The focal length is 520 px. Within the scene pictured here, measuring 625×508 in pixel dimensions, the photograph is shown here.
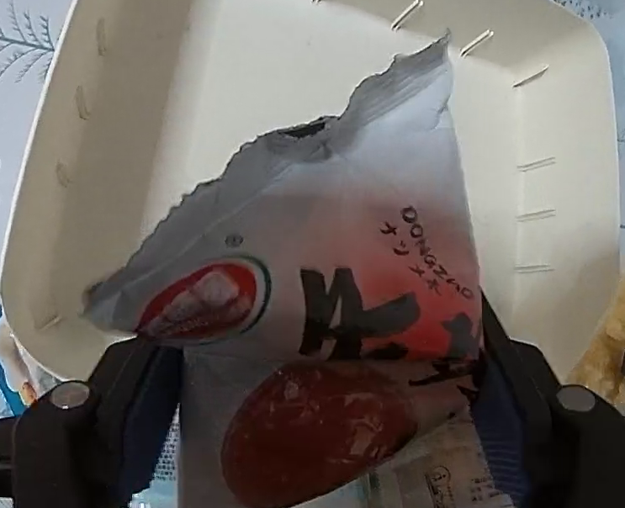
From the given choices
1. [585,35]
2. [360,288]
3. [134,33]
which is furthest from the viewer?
[585,35]

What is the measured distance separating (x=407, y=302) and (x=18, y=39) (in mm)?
266

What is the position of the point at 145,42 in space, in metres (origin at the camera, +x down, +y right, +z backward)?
(-0.116, -0.095, -0.264)

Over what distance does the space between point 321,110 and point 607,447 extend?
26.8 cm

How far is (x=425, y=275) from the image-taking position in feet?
0.293

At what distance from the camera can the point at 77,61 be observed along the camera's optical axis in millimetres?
197

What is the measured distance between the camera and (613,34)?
1.462 feet

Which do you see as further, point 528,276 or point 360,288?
point 528,276

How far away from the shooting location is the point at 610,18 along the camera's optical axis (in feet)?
1.467

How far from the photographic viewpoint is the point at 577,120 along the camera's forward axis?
31.8 cm

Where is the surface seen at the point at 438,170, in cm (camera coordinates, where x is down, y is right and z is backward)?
(-1.5, 2.4, -9.5)

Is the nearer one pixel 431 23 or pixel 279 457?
pixel 279 457

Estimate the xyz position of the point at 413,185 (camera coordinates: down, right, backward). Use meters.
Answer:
(-0.012, 0.018, -0.092)

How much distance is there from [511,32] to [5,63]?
325 millimetres

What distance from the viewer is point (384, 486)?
25.6cm

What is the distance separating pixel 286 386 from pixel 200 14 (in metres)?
0.253

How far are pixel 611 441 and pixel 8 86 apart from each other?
294 mm

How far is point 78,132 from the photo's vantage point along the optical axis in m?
0.233

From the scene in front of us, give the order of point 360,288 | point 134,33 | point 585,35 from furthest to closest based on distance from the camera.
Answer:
point 585,35, point 134,33, point 360,288

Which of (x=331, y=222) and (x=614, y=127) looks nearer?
(x=331, y=222)

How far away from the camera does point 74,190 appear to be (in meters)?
0.240

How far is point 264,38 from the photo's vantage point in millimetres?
292

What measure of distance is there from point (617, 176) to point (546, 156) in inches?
2.67
